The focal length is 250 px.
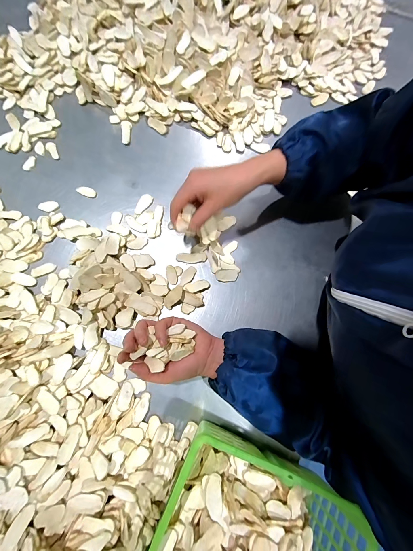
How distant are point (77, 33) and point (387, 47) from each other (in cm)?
63.7

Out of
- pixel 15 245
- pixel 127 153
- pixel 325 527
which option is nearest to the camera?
pixel 325 527

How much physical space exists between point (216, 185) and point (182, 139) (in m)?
0.21

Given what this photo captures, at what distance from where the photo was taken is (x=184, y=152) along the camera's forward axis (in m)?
0.46

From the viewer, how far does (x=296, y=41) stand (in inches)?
18.67

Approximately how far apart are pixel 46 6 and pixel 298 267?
2.414 ft

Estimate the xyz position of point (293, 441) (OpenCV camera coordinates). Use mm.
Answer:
(116, 220, 325)

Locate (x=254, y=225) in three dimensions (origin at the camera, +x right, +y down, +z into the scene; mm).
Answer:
(85, -88, 432)

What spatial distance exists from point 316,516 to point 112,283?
42.7 cm

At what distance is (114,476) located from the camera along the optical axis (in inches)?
12.92

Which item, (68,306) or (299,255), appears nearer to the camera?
(68,306)

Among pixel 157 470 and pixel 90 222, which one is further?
pixel 90 222

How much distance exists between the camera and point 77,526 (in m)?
0.30

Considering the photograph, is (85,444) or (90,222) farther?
(90,222)

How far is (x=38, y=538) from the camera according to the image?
28.0 centimetres

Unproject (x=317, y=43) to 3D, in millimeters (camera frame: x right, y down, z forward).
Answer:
(219, -457, 483)

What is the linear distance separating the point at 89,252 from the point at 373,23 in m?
0.75

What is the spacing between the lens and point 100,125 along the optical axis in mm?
472

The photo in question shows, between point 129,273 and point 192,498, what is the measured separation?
0.30m

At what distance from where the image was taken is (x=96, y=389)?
362 mm

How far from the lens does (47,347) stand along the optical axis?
1.173ft

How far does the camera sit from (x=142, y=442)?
1.115 ft

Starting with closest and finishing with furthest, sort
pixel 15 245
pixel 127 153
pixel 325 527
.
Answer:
pixel 325 527, pixel 15 245, pixel 127 153
